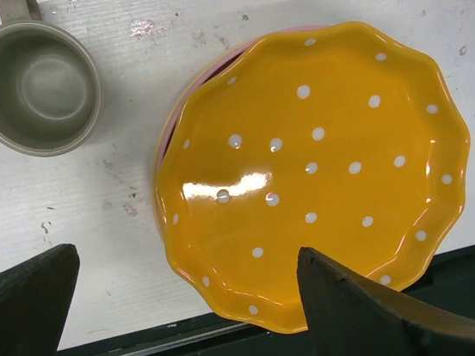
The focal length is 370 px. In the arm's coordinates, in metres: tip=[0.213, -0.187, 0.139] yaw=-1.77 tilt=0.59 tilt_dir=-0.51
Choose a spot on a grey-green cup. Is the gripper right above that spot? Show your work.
Grey-green cup: pixel (35, 92)
Spot straight below the gripper: (166, 197)
Gap right in the picture ~ -0.075 m
Gap up in the picture ~ 0.059 m
Picture right, in the arm's axes = (cos(yaw), sin(yaw)) = (cos(-1.77), sin(-1.77)) = (-0.198, -0.980)
Picture up, in the arm's axes = (-sin(yaw), cos(yaw)) = (0.980, -0.198)
Move = gap right * picture right + gap up * picture up = -0.075 * (-0.198, -0.980) + 0.059 * (0.980, -0.198) = (0.073, 0.062) m
Goal = tip + move = (0.213, -0.187) + (0.073, 0.062) = (0.286, -0.125) m
Distance to move = sqrt(0.073**2 + 0.062**2) = 0.096 m
Lined up (within 0.02 m)? 0.096 >= 0.02, so no
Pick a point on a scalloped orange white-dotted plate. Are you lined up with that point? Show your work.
Scalloped orange white-dotted plate: pixel (316, 158)
Spot straight below the gripper: (166, 197)
Gap right in the picture ~ 0.095 m
Gap up in the picture ~ 0.020 m
Picture right, in the arm's axes = (cos(yaw), sin(yaw)) = (cos(-1.77), sin(-1.77)) = (-0.198, -0.980)
Picture up, in the arm's axes = (-sin(yaw), cos(yaw)) = (0.980, -0.198)
Move = gap right * picture right + gap up * picture up = 0.095 * (-0.198, -0.980) + 0.020 * (0.980, -0.198) = (0.001, -0.097) m
Goal = tip + move = (0.213, -0.187) + (0.001, -0.097) = (0.214, -0.284) m
Distance to move = sqrt(0.001**2 + (-0.097)**2) = 0.097 m
Lined up (within 0.02 m)? 0.097 >= 0.02, so no
